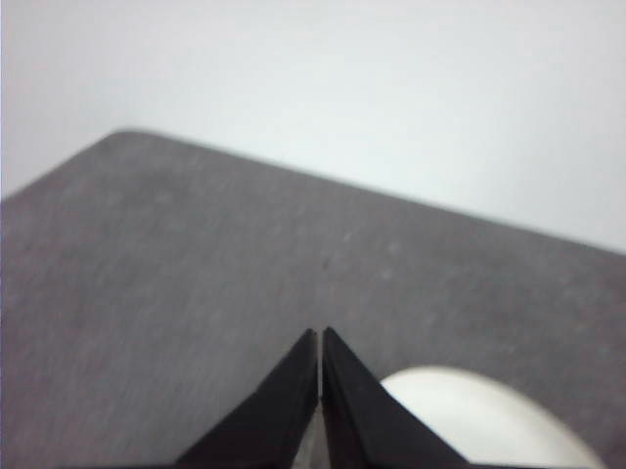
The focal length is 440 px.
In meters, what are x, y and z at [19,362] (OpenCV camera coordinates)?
(-0.204, 0.086, 0.301)

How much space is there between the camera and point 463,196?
78.4 centimetres

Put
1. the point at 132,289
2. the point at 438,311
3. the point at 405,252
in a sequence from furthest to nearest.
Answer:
the point at 405,252, the point at 438,311, the point at 132,289

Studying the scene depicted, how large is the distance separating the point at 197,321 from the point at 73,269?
12.4cm

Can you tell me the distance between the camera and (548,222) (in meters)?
0.804

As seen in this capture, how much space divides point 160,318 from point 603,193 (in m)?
0.756

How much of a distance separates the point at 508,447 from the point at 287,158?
54.2cm

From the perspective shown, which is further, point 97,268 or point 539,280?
point 539,280

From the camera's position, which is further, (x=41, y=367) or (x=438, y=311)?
(x=438, y=311)

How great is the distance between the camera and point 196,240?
0.490 metres

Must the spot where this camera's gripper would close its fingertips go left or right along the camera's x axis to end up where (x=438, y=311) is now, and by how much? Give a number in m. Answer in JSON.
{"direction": "right", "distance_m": 0.130}

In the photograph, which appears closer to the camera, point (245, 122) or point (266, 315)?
point (266, 315)

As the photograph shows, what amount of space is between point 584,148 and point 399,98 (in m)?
0.319

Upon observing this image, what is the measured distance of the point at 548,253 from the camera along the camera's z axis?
727 mm

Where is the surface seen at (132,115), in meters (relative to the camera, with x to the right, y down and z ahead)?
(-0.300, -0.191, 0.714)

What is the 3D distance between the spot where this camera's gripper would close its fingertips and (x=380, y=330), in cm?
32.3

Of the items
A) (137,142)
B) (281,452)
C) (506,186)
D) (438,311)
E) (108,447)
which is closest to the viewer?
(281,452)

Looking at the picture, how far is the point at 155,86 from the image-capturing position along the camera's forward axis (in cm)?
69.4

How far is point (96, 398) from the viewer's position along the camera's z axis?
29.3 cm

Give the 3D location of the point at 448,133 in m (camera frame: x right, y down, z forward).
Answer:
(0.210, -0.167, 0.729)

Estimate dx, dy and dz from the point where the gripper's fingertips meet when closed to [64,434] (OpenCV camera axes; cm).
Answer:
(-15.4, 9.0, 14.3)

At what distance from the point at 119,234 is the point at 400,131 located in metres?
0.463

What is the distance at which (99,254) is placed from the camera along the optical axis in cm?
42.5

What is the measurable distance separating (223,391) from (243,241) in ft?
0.716

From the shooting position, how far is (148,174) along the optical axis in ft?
1.990

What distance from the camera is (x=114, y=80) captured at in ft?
2.255

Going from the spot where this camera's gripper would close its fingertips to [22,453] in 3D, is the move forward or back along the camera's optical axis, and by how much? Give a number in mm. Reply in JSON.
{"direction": "forward", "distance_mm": 126}
